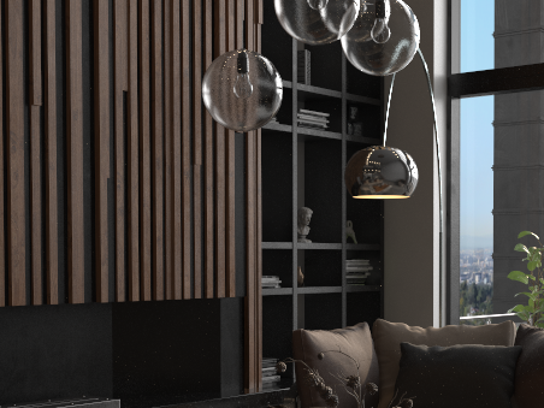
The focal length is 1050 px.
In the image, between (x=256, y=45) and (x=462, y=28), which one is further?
(x=462, y=28)

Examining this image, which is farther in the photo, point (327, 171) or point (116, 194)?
point (327, 171)

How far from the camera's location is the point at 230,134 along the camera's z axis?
20.1 feet

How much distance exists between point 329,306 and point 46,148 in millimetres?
2646

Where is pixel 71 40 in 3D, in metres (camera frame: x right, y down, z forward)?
(-0.97, -0.79, 5.34)

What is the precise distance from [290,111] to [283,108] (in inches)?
2.6

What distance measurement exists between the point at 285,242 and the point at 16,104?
86.2 inches

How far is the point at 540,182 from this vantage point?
6992 mm

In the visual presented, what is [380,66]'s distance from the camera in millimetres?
3155

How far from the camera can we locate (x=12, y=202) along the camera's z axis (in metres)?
5.05

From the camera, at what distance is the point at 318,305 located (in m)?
7.27

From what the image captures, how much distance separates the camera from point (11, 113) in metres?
5.07

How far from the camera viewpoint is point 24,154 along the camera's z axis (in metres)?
5.15

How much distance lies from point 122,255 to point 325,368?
1.26m

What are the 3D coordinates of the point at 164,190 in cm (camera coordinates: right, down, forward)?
(-58, -7, 579)

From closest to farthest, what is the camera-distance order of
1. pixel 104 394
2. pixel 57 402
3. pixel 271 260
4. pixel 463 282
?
pixel 57 402 → pixel 104 394 → pixel 271 260 → pixel 463 282

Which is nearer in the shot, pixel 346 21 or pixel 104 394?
pixel 346 21

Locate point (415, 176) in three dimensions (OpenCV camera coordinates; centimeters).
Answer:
(61, -12, 448)

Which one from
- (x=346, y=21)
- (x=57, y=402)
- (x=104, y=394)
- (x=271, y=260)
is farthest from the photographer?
(x=271, y=260)

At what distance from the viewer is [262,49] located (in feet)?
23.0

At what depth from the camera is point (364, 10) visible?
3.13m

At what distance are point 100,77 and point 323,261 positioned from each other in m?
2.40

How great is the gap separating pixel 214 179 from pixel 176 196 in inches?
13.5
